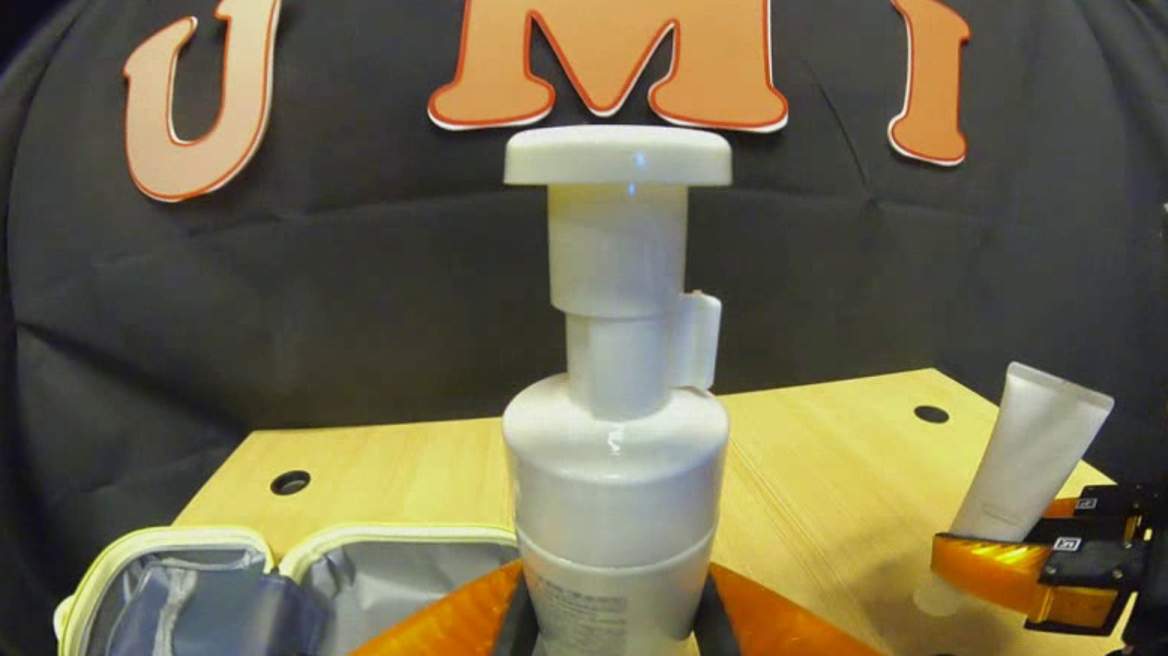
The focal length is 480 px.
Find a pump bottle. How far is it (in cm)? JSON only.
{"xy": [616, 496], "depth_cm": 8.2}
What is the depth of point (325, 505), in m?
0.46
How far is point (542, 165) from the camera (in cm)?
7.1
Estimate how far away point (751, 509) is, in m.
0.46
